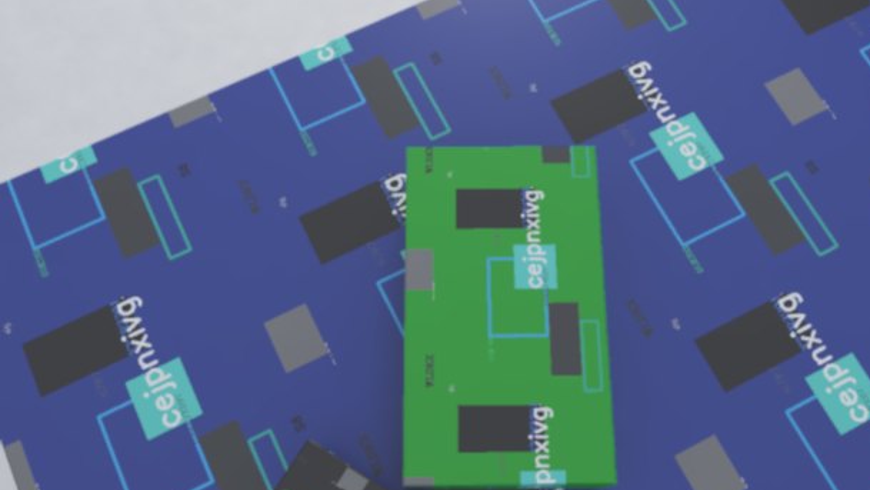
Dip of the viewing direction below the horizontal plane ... 71°
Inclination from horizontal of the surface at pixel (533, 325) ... 0°
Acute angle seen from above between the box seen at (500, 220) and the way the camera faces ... 3°
